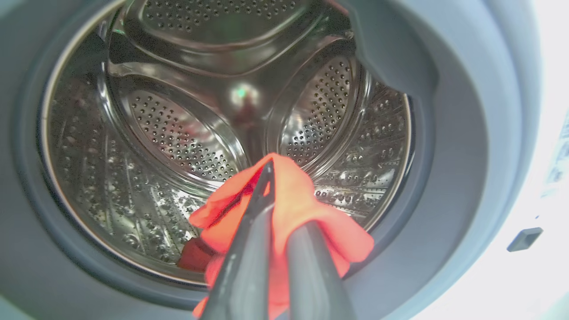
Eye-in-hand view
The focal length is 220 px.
I need the actual distance from the point at (483, 93) to the point at (363, 282), not the on-screen one. Answer in cm. No need to be exact.
Answer:
21 centimeters
checking depth order, the point at (486, 93) or the point at (363, 282) nearer the camera?
Answer:
The point at (486, 93)
Answer this for the image: the point at (55, 267) closer to the camera than the point at (483, 93)?
Answer:
No
what depth is the point at (471, 189) at
Answer in cm. No need to be exact.
Answer:
14 centimeters
what depth is the point at (457, 145) at
Answer in cm. No need to be exact.
Answer:
14 centimeters
Between the point at (486, 93) and the point at (438, 299), how far is it? Answer in cm. No need to be exact.
Answer:
19 centimeters
